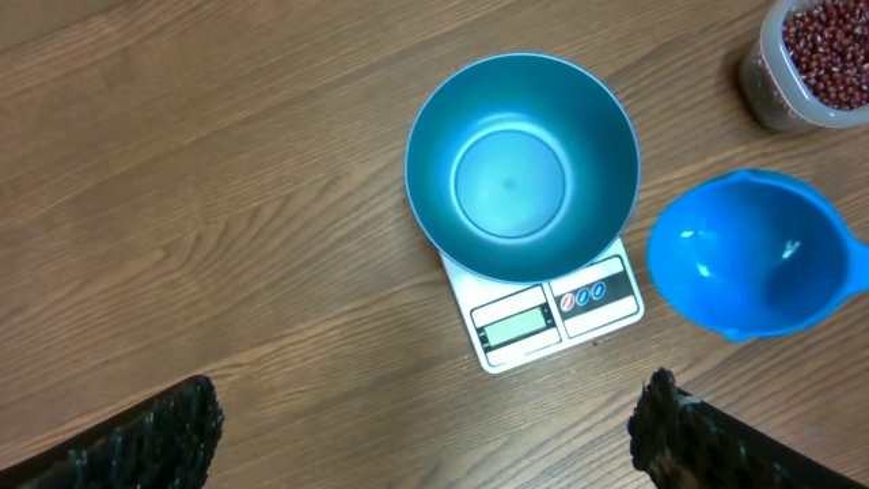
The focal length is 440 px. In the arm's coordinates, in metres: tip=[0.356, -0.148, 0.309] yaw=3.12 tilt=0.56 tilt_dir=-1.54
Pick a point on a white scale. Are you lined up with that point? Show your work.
White scale: pixel (530, 321)
Where the gripper would land: (444, 319)
Gap right in the picture ~ 0.075 m
Gap up in the picture ~ 0.000 m
Picture right, in the arm's axes = (cos(yaw), sin(yaw)) = (cos(3.12), sin(3.12)) = (-1.000, 0.022)
Picture up, in the arm's axes = (-sin(yaw), cos(yaw)) = (-0.022, -1.000)
Move = gap right * picture right + gap up * picture up = 0.075 * (-1.000, 0.022) + 0.000 * (-0.022, -1.000) = (-0.075, 0.002) m
Target = tip + move = (0.356, -0.148) + (-0.075, 0.002) = (0.281, -0.146) m
Distance to move = sqrt((-0.075)**2 + 0.002**2) = 0.075 m
Lined up (within 0.02 m)? 0.075 >= 0.02, so no
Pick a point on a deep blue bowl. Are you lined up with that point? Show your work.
Deep blue bowl: pixel (523, 155)
Where the gripper would land: (444, 319)
Gap right in the picture ~ 0.067 m
Gap up in the picture ~ 0.141 m
Picture right, in the arm's axes = (cos(yaw), sin(yaw)) = (cos(3.12), sin(3.12)) = (-1.000, 0.022)
Picture up, in the arm's axes = (-sin(yaw), cos(yaw)) = (-0.022, -1.000)
Move = gap right * picture right + gap up * picture up = 0.067 * (-1.000, 0.022) + 0.141 * (-0.022, -1.000) = (-0.070, -0.140) m
Target = tip + move = (0.356, -0.148) + (-0.070, -0.140) = (0.286, -0.288) m
Distance to move = sqrt((-0.070)**2 + (-0.140)**2) = 0.157 m
Lined up (within 0.02 m)? 0.157 >= 0.02, so no
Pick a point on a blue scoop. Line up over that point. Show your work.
Blue scoop: pixel (758, 260)
Where the gripper would land: (444, 319)
Gap right in the picture ~ 0.178 m
Gap up in the picture ~ 0.044 m
Picture right, in the arm's axes = (cos(yaw), sin(yaw)) = (cos(3.12), sin(3.12)) = (-1.000, 0.022)
Picture up, in the arm's axes = (-sin(yaw), cos(yaw)) = (-0.022, -1.000)
Move = gap right * picture right + gap up * picture up = 0.178 * (-1.000, 0.022) + 0.044 * (-0.022, -1.000) = (-0.179, -0.040) m
Target = tip + move = (0.356, -0.148) + (-0.179, -0.040) = (0.177, -0.188) m
Distance to move = sqrt((-0.179)**2 + (-0.040)**2) = 0.183 m
Lined up already (within 0.02 m)? 0.183 >= 0.02, so no
